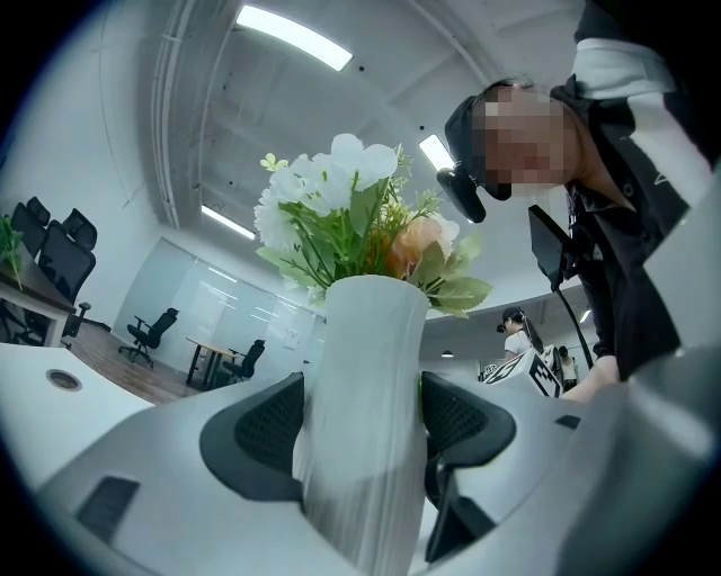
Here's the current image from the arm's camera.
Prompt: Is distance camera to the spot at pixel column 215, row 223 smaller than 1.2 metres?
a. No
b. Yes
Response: a

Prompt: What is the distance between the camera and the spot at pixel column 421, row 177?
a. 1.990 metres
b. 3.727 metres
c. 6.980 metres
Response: a

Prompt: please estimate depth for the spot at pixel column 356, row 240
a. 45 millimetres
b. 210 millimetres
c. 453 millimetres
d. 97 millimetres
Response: d

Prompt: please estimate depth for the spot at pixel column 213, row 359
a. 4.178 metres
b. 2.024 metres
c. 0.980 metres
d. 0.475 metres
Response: b

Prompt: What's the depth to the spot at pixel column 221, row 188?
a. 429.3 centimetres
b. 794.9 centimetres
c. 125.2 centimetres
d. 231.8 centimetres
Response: d

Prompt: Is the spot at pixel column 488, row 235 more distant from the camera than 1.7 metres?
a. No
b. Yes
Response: b

